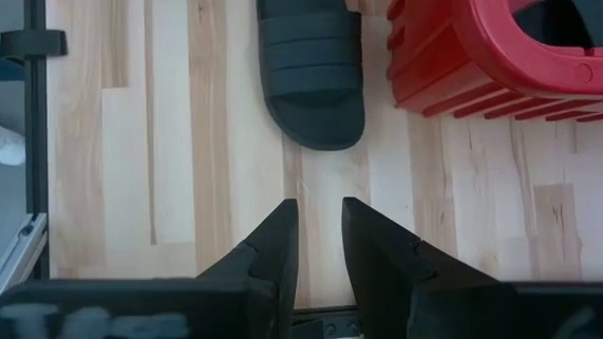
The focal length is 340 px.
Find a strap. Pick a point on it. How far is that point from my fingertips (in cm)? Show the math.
Where the fingertips would meet: pixel (321, 209), depth ≈ 10.9 cm
Strap: pixel (27, 44), depth ≈ 33.2 cm
Ahead = object depth − fingertip depth = 33.2 − 10.9 = 22.3 cm
Right of the fingertips ≈ -26.6 cm
Down from the fingertips ≈ -12.3 cm
Distance = √(ahead² + right² + down²) = √(22.3² + (-26.6)² + (-12.3)²) = 36.8 cm
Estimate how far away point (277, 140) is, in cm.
34.9
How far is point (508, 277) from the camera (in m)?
0.35
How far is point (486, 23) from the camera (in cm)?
15.1
